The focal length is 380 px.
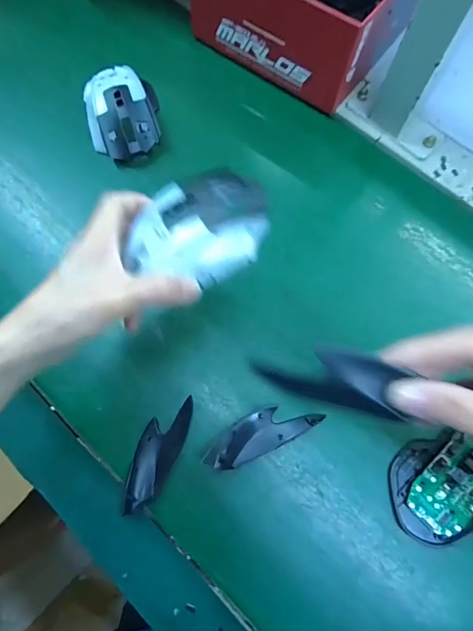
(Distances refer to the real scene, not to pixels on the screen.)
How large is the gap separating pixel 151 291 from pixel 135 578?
22.7 centimetres

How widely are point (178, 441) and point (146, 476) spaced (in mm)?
37

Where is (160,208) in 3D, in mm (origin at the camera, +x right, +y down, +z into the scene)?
(-50, -67, 245)

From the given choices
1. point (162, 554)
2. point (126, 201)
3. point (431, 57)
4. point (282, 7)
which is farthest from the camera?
point (282, 7)

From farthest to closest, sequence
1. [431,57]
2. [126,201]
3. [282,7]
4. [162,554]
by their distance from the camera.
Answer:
1. [282,7]
2. [431,57]
3. [162,554]
4. [126,201]

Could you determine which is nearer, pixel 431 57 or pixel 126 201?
pixel 126 201

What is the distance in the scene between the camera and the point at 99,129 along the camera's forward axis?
373 millimetres

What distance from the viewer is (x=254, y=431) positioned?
30.7cm

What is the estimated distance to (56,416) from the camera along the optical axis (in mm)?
318

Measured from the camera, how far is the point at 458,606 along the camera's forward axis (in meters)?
0.289

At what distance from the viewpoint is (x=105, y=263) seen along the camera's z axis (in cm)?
22.3

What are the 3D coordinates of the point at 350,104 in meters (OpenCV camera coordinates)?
(0.116, -0.216, 0.418)

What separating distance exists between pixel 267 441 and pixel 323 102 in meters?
0.332

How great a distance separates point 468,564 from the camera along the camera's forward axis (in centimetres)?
29.3

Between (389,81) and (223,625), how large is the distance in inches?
18.61

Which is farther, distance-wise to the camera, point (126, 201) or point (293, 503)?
point (293, 503)

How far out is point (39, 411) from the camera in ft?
1.021

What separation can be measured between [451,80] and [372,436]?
38.4 centimetres

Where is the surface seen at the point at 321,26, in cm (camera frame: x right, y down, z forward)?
(7.2, -25.0, 35.4)

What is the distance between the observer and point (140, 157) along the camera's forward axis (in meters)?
0.390

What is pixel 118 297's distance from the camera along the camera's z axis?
211mm

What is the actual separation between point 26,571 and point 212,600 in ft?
3.178
